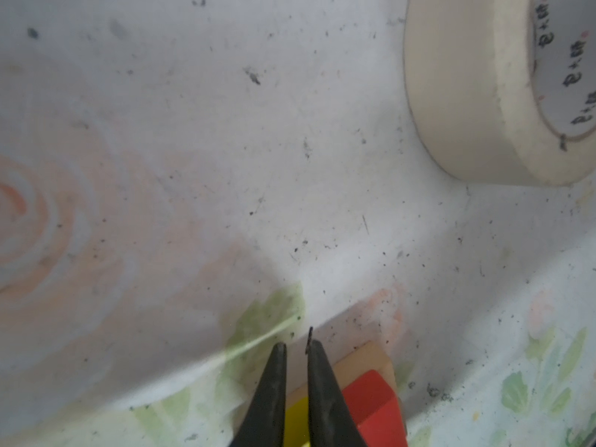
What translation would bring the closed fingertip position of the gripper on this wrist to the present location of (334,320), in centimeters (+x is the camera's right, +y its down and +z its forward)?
(1.8, -0.5, 2.5)

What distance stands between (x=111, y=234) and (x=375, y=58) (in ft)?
0.38

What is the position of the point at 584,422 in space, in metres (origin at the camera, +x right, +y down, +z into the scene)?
(0.305, 0.198, 0.273)

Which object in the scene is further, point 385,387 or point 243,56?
point 385,387

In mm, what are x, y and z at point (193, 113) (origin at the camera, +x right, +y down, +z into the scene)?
(-34, -34, 82)

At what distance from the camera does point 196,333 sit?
0.10 meters

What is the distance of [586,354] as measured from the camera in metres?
0.24

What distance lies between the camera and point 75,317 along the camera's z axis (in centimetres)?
8.1

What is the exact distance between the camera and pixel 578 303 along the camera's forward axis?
0.715ft

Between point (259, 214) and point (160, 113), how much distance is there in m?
0.04

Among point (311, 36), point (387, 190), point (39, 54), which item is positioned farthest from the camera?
point (387, 190)

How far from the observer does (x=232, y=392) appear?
10.7 cm

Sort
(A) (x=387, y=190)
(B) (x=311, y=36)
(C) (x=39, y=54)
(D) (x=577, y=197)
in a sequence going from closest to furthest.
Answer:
(C) (x=39, y=54) → (B) (x=311, y=36) → (A) (x=387, y=190) → (D) (x=577, y=197)

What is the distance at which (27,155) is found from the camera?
69 mm

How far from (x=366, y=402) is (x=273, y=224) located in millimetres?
76

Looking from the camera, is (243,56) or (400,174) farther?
(400,174)

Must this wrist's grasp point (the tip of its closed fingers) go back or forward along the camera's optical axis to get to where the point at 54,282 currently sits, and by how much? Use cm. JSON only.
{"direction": "back", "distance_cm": 1.9}

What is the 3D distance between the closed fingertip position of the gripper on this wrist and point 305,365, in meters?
0.03

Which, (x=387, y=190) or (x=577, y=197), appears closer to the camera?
(x=387, y=190)

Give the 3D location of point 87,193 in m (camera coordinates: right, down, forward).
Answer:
(-0.063, -0.008, 0.076)

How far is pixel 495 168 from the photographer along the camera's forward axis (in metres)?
0.10

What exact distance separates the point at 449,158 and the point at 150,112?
12.3 cm

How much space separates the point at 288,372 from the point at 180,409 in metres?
0.04

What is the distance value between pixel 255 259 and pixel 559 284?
0.25 metres

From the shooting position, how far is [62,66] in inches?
2.67

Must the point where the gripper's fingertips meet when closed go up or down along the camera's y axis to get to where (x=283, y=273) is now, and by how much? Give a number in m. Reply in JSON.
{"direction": "up", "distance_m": 0.029}

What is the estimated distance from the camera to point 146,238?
0.275ft
